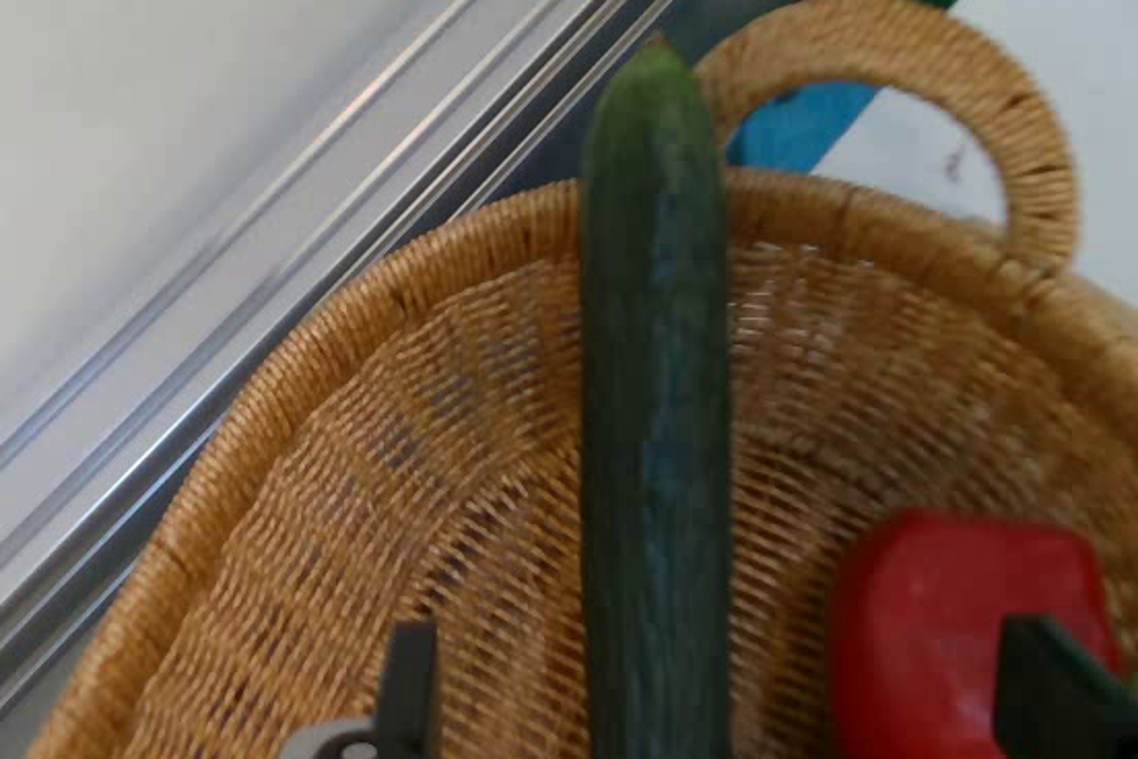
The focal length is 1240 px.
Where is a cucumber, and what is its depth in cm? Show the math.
Pixel: (654, 471)
Edges: (581, 450), (730, 449)
Size in pixels = √((730 - 581)² + (450 - 449)²) = 149 px
Physical size ≈ 3.8 cm
Distance from the camera = focal length · physical size / size in pixels = 1240 · 3.8 / 149 = 31.6 cm
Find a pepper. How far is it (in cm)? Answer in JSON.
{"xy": [928, 586], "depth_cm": 29.6}
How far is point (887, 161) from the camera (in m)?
0.450
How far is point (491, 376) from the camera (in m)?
0.381
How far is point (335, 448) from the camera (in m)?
0.362
